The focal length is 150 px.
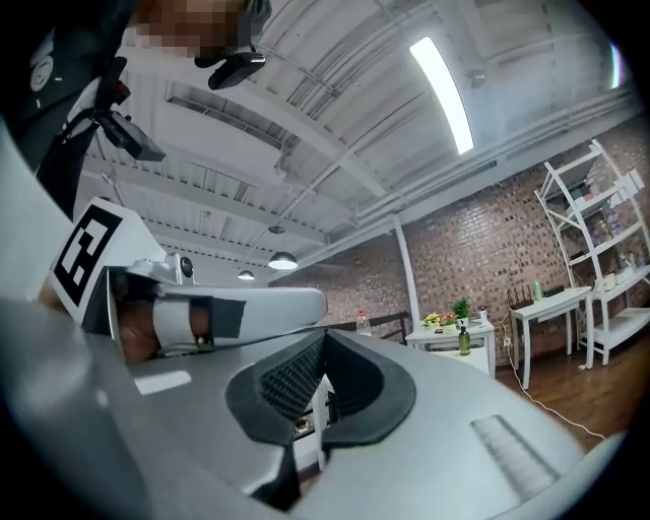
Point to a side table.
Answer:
(451, 328)

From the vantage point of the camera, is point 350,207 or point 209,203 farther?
point 350,207

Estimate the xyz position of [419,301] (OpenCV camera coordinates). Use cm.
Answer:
(131.3, 61.4, 188.6)

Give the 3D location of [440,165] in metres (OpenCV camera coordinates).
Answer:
(1.576, -1.256, 1.624)

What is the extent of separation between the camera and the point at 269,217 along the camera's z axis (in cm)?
275.3

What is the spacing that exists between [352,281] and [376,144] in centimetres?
221.3

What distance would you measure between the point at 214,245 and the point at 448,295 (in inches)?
195.20

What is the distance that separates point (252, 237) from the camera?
3.696 metres

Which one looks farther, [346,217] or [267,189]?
[346,217]

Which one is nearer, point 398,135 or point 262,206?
point 398,135

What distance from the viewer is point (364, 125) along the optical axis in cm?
144.8

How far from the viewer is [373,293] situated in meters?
2.443

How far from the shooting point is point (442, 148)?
1612mm

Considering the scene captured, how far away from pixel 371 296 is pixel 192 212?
3866mm

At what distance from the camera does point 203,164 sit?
52.93 inches

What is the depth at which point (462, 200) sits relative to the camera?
1612mm

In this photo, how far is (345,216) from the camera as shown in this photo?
2756 millimetres

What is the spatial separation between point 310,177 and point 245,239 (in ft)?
8.454
